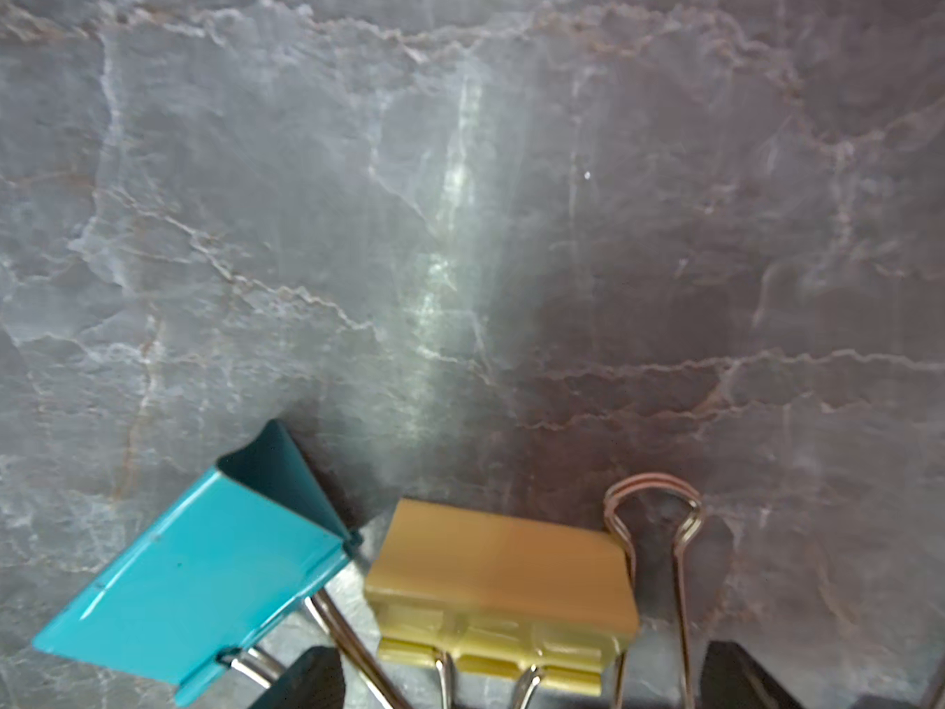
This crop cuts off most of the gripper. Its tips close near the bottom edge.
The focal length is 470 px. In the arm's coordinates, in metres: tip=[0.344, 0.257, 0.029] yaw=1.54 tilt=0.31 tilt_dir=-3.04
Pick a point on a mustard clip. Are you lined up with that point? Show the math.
Mustard clip: pixel (498, 568)
Spot straight below the gripper: (519, 664)
Gap right in the image ≈ -0.004 m
Gap up in the image ≈ 0.020 m
Image right, in the arm's axes = (cos(yaw), sin(yaw)) = (cos(1.54), sin(1.54)) = (0.031, 1.000)
Image up, in the arm's axes = (-sin(yaw), cos(yaw)) = (-1.000, 0.031)
Move = gap right · image right + gap up · image up = -0.004 · (0.031, 1.000) + 0.020 · (-1.000, 0.031) = (-0.020, -0.003) m
Goal = tip + move = (0.344, 0.257) + (-0.020, -0.003) = (0.324, 0.254) m
Distance to move = √((-0.020)² + (-0.003)²) = 0.02022 m
Lined up (within 0.02 m)? 0.02022 ≥ 0.02, so no
